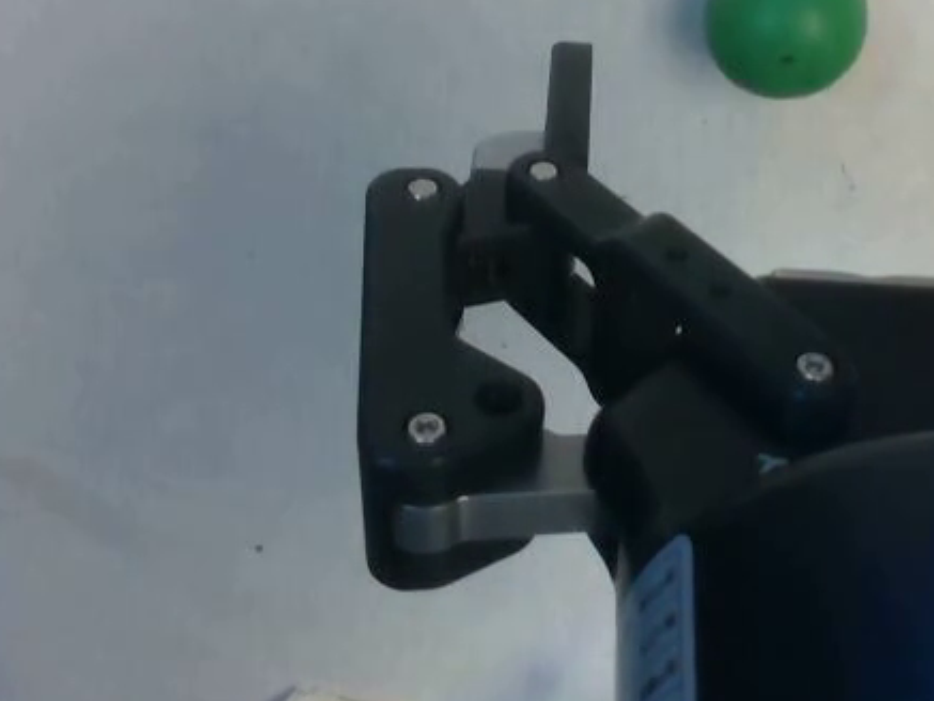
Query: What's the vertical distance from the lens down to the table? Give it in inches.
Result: 13.8
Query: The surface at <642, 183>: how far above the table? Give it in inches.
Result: 0.0
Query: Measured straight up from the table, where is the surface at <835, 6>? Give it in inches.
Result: 1.4
